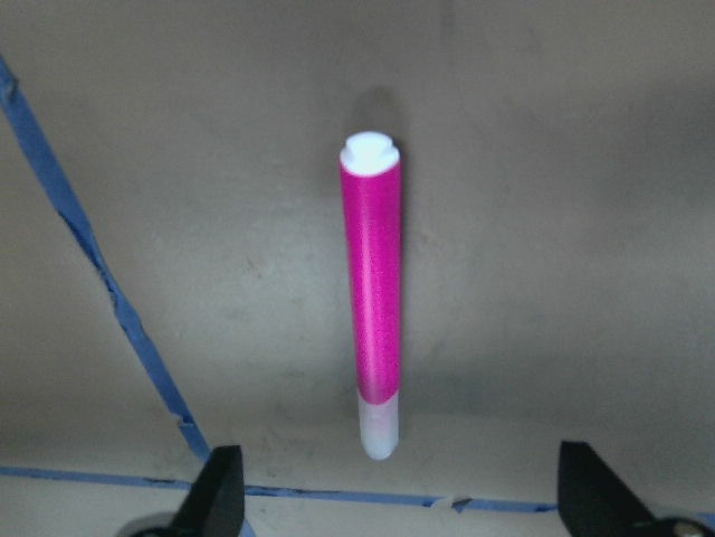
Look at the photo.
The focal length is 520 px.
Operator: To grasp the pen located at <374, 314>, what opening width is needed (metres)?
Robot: About 0.015 m
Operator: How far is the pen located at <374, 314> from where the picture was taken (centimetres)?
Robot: About 16.0 cm
